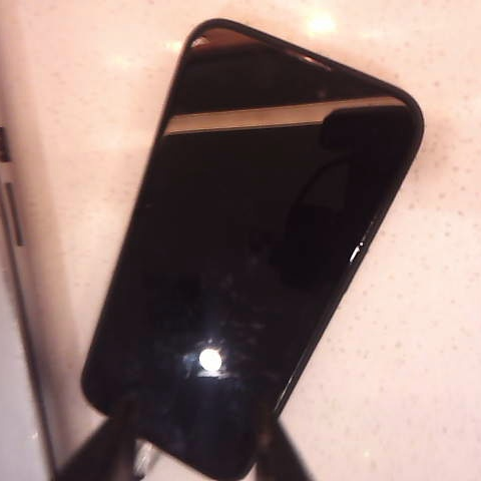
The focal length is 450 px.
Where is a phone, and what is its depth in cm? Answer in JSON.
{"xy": [285, 149], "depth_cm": 14.4}
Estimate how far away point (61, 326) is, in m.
0.199
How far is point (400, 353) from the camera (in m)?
0.157
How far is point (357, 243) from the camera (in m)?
0.144
